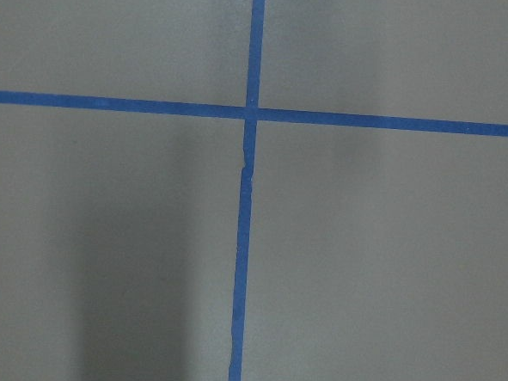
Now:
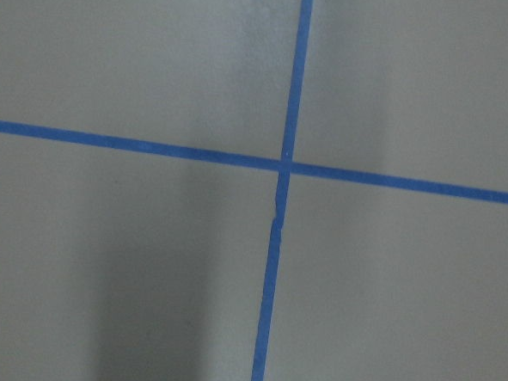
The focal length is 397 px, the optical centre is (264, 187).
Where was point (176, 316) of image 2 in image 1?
[151, 273]
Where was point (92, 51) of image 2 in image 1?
[36, 4]
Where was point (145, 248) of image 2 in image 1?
[113, 207]
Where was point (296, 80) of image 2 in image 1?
[255, 20]
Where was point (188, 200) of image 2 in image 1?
[153, 156]
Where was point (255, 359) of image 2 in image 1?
[234, 310]
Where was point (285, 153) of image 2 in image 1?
[250, 99]
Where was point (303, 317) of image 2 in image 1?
[280, 265]
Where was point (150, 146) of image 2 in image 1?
[108, 102]
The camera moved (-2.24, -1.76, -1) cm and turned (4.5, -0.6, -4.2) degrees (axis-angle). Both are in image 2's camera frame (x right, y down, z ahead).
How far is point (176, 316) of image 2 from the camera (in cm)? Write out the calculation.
Same point in image 1: (151, 273)
Lens distortion: small
Without the rotation = (151, 273) rotated by (-4.5, 0.6, 4.2) degrees = (146, 297)
Parallax in x = 146 − 176 = -30 px
Pixels from centre = 146 − 264 = -118 px
Depth = (focal length × move right − pixels from centre × move ahead) / parallax = (397 × (-2.24) − (-118) × (-1)) / (-30) = (-889.28 − 118) / (-30) = -1007.28 / (-30) = 33.6 cm
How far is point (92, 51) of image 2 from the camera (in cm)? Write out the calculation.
Same point in image 1: (36, 4)
Lens distortion: small
Without the rotation = (36, 4) rotated by (-4.5, 0.6, 4.2) degrees = (61, 26)
Parallax in x = 61 − 92 = -31 px
Pixels from centre = 61 − 264 = -203 px
Depth = (focal length × move right − pixels from centre × move ahead) / parallax = (397 × (-2.24) − (-203) × (-1)) / (-31) = (-889.28 − 203) / (-31) = -1092.28 / (-31) = 35.2 cm
